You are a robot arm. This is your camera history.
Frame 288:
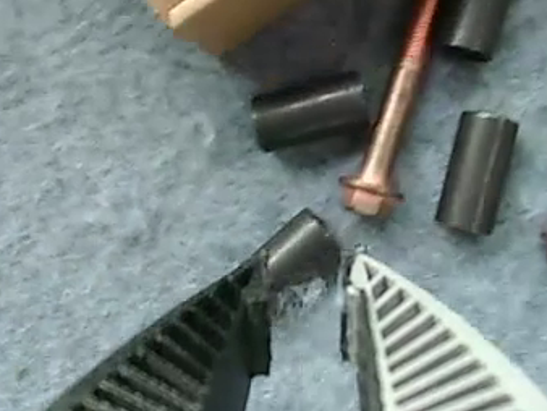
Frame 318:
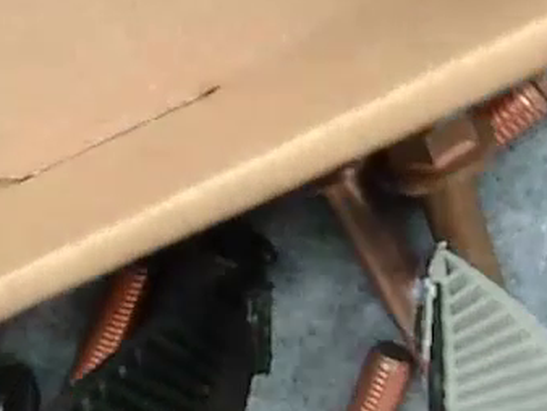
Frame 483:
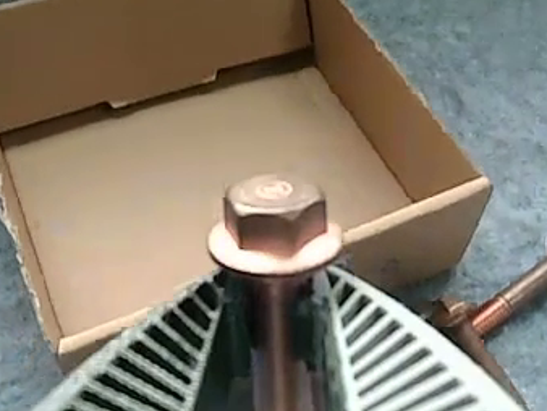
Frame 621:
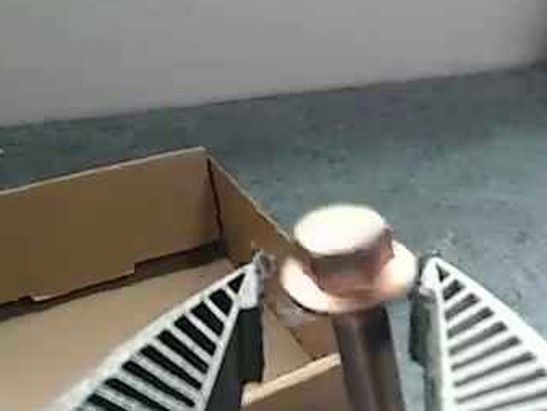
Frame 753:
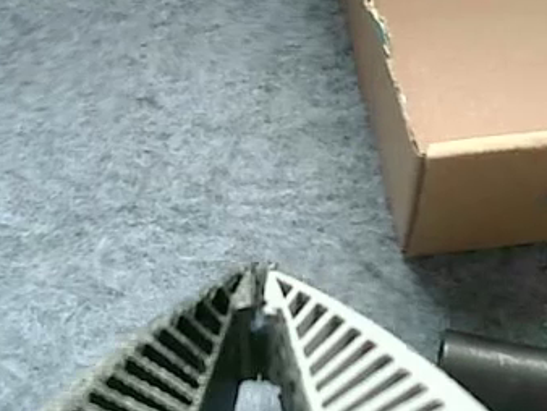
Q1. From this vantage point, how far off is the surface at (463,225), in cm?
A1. 19.8 cm.

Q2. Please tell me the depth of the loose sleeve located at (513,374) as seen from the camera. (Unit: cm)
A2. 17.9 cm.

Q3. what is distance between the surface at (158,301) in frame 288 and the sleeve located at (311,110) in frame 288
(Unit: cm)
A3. 8.2 cm.

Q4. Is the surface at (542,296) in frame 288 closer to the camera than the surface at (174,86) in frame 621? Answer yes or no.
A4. Yes.

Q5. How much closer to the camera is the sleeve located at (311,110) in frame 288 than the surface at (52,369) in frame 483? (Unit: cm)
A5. 4.5 cm.

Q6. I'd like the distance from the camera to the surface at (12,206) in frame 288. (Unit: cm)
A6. 25.0 cm.

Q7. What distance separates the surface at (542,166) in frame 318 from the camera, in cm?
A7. 13.4 cm.

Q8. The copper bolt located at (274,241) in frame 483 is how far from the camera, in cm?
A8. 11.7 cm.

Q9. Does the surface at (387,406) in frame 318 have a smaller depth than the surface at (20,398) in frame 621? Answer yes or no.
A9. Yes.

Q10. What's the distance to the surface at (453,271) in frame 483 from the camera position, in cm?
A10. 29.2 cm.

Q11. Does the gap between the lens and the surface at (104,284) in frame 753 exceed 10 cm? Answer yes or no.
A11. Yes.

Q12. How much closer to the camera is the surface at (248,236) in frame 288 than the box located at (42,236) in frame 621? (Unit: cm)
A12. 10.5 cm.

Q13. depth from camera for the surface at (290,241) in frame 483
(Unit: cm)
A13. 11.7 cm.

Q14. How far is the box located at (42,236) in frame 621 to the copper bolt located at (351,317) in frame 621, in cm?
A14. 26.1 cm.

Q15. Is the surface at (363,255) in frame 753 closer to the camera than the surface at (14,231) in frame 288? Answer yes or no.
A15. Yes.

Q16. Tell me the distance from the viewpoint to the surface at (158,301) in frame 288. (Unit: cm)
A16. 24.2 cm.

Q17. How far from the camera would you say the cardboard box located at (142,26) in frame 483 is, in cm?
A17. 31.3 cm.

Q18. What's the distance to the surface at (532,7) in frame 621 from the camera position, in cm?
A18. 62.3 cm.

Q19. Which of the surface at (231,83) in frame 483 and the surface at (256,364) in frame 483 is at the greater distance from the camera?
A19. The surface at (231,83) in frame 483.

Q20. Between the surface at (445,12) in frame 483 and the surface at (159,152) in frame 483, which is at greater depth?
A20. The surface at (445,12) in frame 483.

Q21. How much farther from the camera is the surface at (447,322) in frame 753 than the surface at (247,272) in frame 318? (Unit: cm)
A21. 7.6 cm.

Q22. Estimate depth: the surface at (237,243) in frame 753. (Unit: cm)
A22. 22.1 cm.

